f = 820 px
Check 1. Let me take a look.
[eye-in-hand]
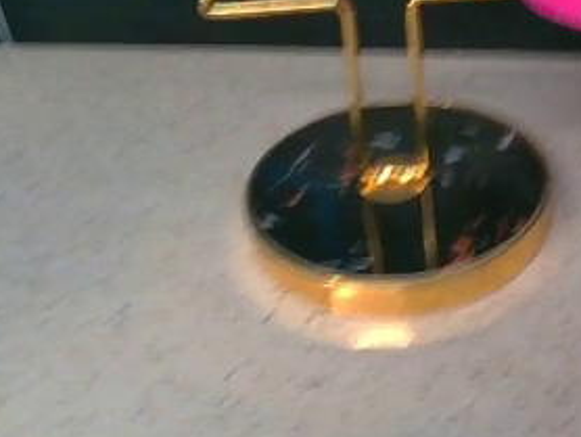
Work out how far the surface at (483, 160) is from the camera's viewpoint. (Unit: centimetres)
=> roughly 40.9 cm
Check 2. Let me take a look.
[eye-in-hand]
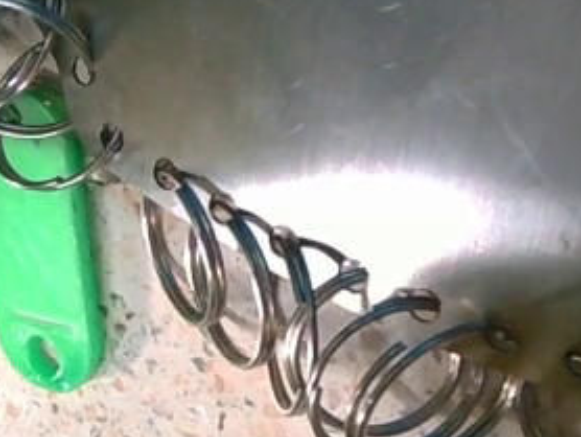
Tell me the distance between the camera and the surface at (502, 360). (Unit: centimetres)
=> roughly 9.9 cm
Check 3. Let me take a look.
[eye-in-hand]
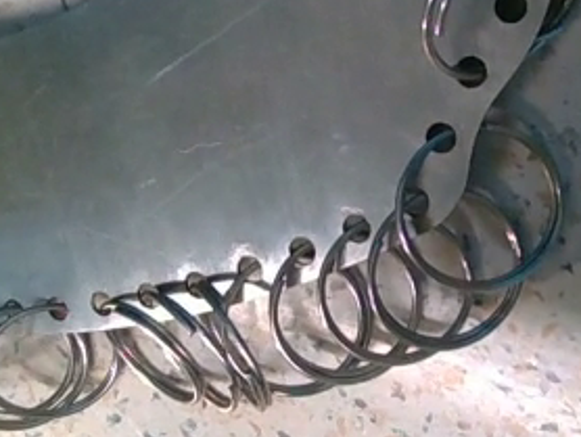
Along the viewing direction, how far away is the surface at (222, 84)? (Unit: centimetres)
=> roughly 12.8 cm
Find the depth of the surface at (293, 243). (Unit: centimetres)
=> roughly 12.9 cm
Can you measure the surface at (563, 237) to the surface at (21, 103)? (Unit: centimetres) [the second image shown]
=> roughly 7.9 cm
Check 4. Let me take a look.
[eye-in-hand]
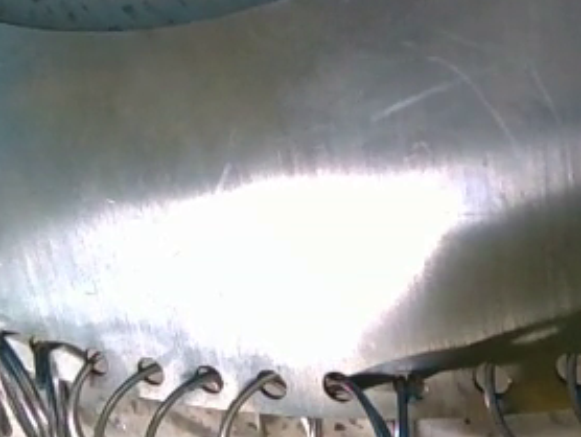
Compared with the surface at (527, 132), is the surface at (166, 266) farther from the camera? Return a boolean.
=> true
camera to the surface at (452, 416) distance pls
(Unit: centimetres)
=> roughly 10.2 cm
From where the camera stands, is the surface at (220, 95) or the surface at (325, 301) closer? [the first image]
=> the surface at (325, 301)
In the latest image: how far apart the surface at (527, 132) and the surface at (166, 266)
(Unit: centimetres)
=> roughly 5.2 cm
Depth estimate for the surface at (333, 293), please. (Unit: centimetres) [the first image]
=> roughly 36.5 cm
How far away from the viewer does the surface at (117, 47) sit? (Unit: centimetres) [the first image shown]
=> roughly 62.6 cm
